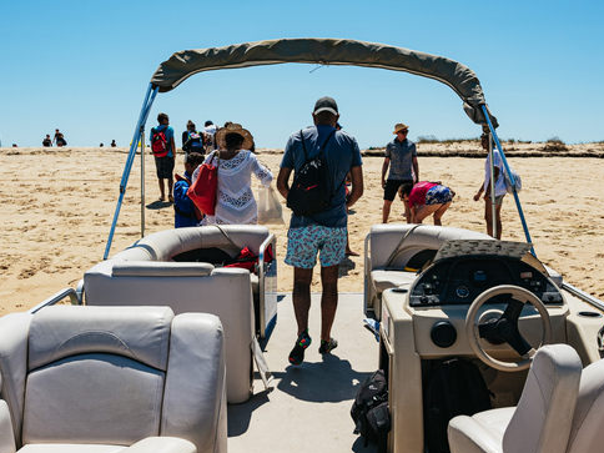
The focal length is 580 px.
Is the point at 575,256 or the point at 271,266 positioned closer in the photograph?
the point at 271,266

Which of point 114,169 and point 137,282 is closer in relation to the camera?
point 137,282

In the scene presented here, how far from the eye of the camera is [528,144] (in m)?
31.3

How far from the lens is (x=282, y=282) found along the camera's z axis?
796cm

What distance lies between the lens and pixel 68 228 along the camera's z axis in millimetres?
11428

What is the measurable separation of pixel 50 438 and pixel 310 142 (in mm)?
2675

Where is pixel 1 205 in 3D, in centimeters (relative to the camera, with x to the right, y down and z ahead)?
(-699, -49, 1361)

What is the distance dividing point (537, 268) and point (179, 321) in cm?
192

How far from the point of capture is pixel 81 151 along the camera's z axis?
25.0m

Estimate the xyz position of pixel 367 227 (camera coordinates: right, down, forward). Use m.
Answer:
(1.27, 0.03, 11.20)

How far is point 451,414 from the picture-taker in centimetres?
292

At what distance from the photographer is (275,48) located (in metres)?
5.40

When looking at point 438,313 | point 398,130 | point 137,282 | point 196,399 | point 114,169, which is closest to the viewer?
point 196,399

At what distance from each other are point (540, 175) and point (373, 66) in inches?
599

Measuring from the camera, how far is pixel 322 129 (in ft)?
14.5

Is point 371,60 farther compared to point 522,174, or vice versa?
point 522,174

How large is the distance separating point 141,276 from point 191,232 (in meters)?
1.64

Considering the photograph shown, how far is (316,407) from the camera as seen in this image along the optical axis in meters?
3.86

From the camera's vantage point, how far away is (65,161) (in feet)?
68.3

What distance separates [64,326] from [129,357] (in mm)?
334

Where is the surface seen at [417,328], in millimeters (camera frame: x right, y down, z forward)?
(581, 515, 2882)

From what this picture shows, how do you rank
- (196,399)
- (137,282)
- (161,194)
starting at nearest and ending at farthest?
(196,399), (137,282), (161,194)

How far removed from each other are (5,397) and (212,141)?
6641 millimetres
